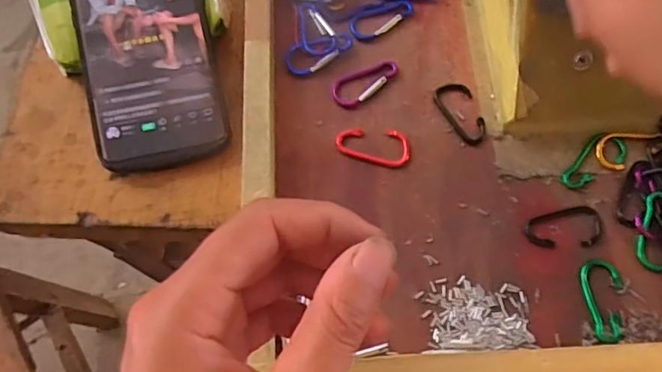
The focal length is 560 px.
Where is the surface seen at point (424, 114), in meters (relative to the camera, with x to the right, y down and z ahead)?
(0.057, -0.044, 0.344)

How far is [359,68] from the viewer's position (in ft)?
1.170

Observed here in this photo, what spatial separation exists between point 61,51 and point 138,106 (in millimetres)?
58

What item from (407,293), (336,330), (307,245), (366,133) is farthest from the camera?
(366,133)

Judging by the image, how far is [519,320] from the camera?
0.295m

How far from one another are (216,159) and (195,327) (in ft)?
0.641

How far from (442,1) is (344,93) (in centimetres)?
9.7

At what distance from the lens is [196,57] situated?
35.3 cm

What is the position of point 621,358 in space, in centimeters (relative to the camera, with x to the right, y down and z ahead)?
(13.8, 8.2, 26.4)

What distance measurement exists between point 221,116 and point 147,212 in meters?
0.072

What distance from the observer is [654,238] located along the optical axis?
0.310m

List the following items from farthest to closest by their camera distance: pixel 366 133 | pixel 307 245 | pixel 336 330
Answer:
pixel 366 133 → pixel 307 245 → pixel 336 330

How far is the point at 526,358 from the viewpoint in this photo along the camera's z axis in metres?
0.266

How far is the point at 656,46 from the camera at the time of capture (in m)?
0.195

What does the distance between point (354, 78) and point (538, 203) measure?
0.442ft

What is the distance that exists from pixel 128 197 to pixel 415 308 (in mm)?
182

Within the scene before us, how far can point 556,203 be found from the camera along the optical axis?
32.0 centimetres

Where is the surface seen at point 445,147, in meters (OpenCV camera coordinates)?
(0.069, -0.023, 0.335)

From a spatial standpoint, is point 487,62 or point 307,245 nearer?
point 307,245

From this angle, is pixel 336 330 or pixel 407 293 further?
pixel 407 293

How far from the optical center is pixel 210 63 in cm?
35.3

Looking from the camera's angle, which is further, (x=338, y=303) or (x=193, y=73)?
(x=193, y=73)

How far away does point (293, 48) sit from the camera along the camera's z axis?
0.356 m
